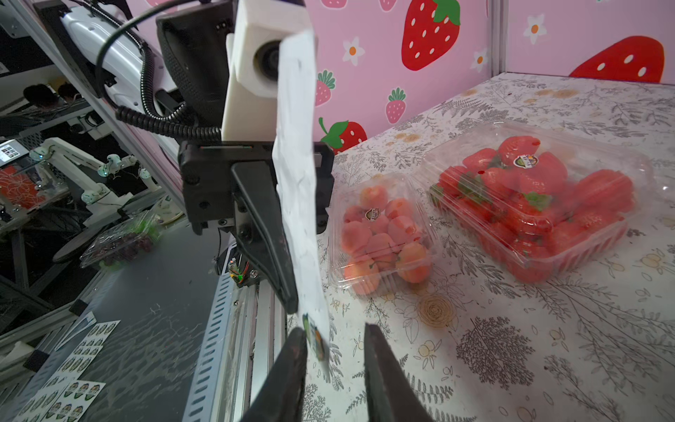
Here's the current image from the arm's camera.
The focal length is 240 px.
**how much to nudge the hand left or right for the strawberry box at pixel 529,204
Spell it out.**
right by twenty centimetres

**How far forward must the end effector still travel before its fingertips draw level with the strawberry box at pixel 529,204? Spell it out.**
sixteen centimetres

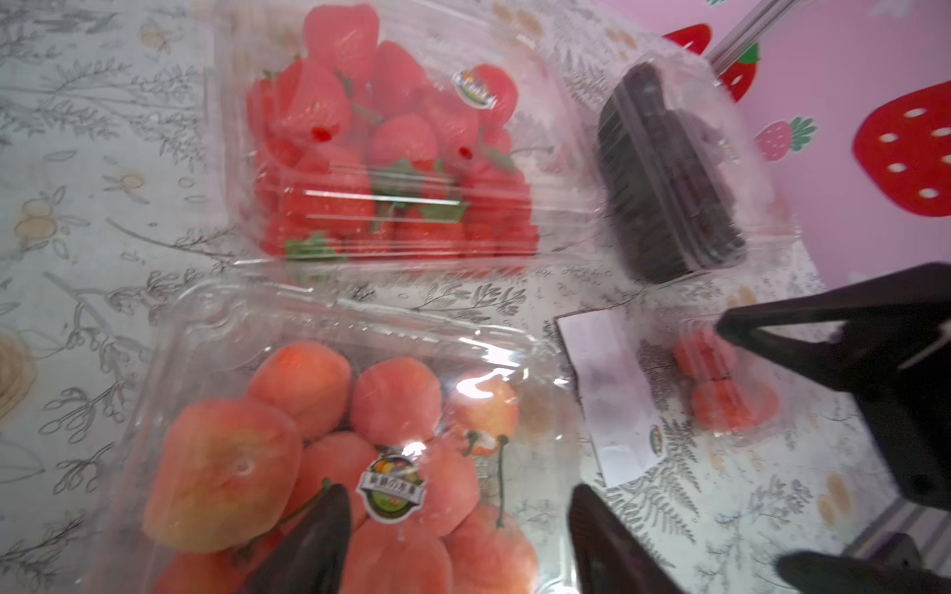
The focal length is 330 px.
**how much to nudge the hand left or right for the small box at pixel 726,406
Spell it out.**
right by twenty-one centimetres

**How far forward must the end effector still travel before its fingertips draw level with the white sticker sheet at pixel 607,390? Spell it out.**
thirteen centimetres

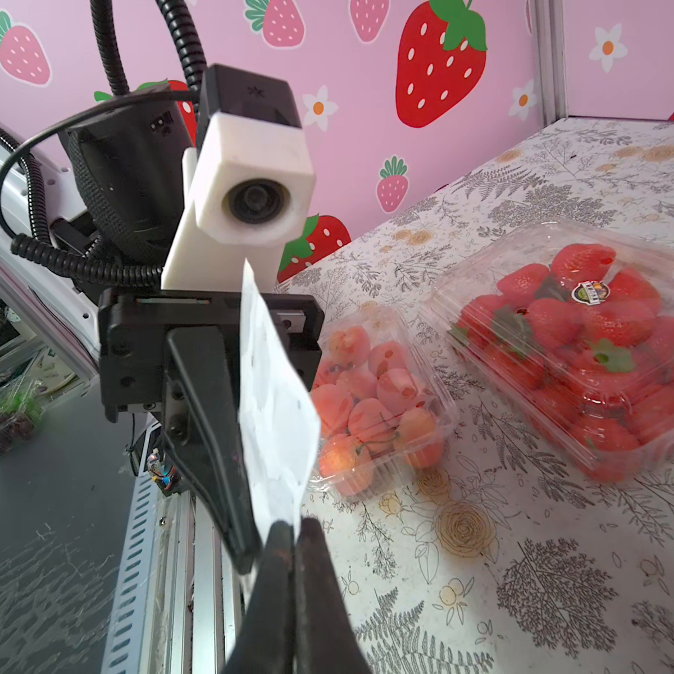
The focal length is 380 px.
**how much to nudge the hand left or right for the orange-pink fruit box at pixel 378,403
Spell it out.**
right by seven centimetres

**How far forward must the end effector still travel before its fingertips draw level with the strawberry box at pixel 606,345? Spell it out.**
seventeen centimetres

